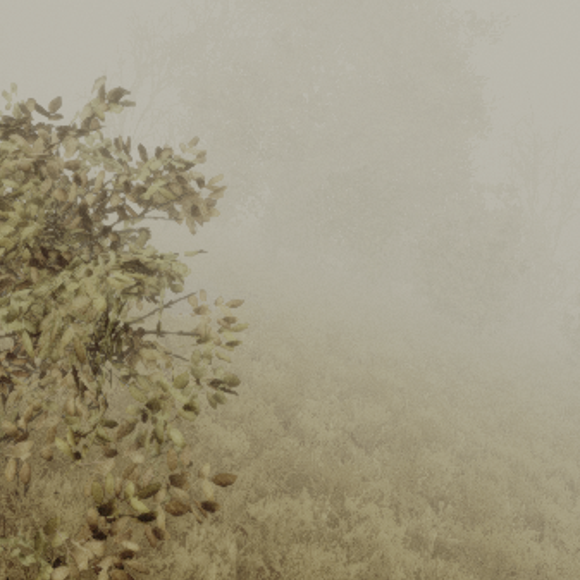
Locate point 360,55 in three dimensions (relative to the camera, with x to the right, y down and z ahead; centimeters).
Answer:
(324, -1085, 2460)

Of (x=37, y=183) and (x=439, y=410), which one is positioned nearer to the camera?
(x=37, y=183)

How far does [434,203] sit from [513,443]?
17.4 metres

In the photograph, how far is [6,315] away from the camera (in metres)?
3.31

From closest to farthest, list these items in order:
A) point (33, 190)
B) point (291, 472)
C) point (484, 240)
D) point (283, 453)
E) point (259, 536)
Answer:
1. point (33, 190)
2. point (259, 536)
3. point (291, 472)
4. point (283, 453)
5. point (484, 240)

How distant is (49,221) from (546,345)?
90.8 feet

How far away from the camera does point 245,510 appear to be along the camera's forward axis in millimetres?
6043

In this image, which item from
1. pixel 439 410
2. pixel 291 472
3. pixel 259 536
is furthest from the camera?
pixel 439 410

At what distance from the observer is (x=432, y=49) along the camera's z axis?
76.8 feet

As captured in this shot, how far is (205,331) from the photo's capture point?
16.8ft

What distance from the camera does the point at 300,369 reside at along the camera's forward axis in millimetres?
10862

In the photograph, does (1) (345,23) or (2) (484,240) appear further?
(1) (345,23)

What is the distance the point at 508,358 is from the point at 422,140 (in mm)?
11382

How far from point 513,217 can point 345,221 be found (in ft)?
28.6

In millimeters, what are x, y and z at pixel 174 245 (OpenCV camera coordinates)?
(-5164, -2070, 24029)

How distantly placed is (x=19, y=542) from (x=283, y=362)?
307 inches

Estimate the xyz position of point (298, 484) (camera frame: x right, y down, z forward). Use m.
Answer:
(0.05, 2.28, 7.19)

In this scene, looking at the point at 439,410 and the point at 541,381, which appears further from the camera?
the point at 541,381

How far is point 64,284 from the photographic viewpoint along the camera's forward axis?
11.7 ft

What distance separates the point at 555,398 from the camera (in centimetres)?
1679

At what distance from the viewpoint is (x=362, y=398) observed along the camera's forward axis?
11121mm

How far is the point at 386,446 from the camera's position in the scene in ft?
29.5

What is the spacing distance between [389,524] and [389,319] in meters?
15.3
